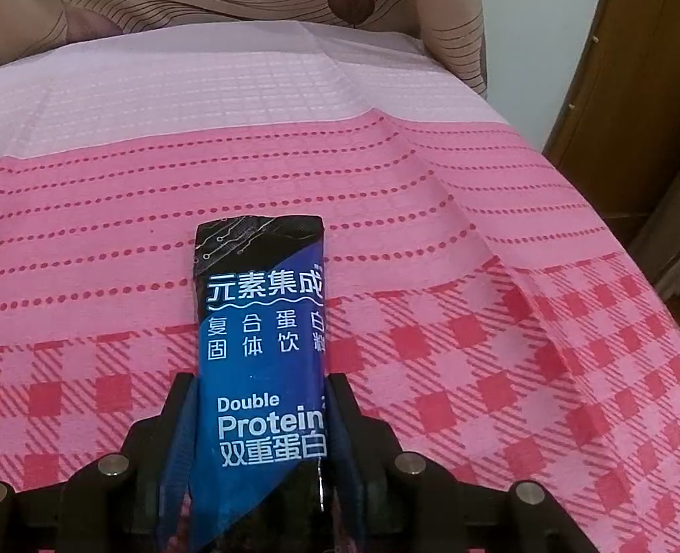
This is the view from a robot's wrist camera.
(1) distance from camera to the protein packet at 266,363, in centimetres? Digits only.
Solution: 11.1
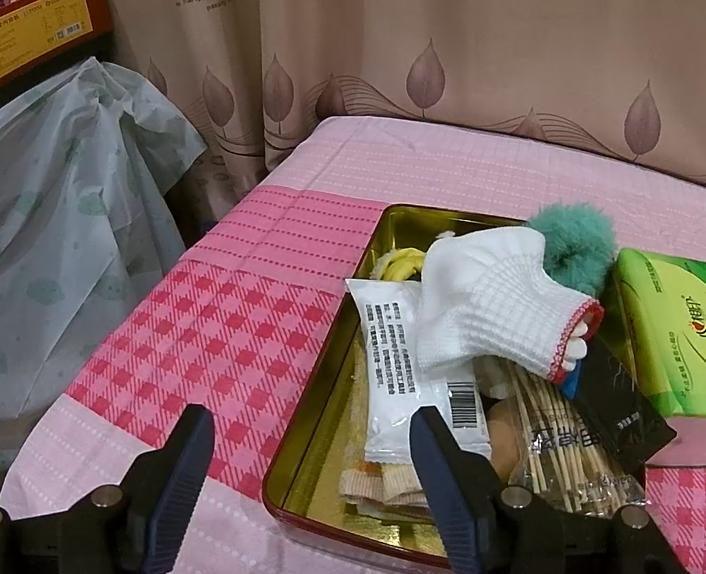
(2) distance from camera to the white sachet at 397,368, in centimetres? Digits only.
Solution: 19.6
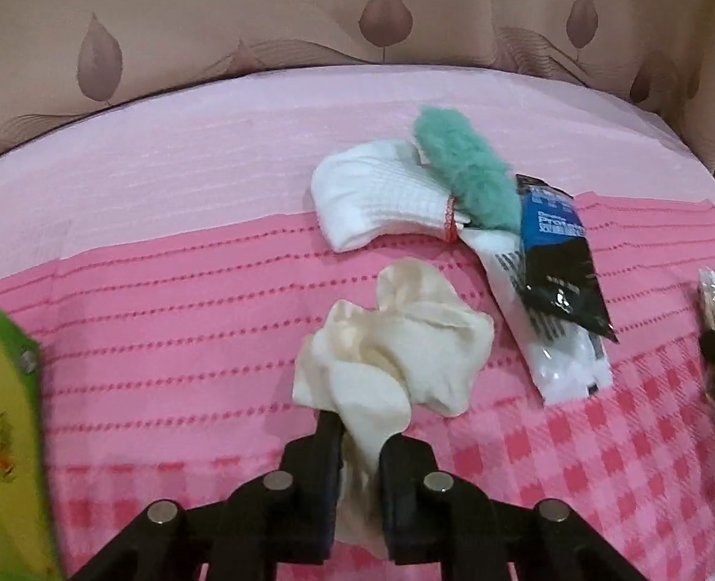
(3) distance from camera to point 350,501, in centimetres? Digits only.
Solution: 10.2
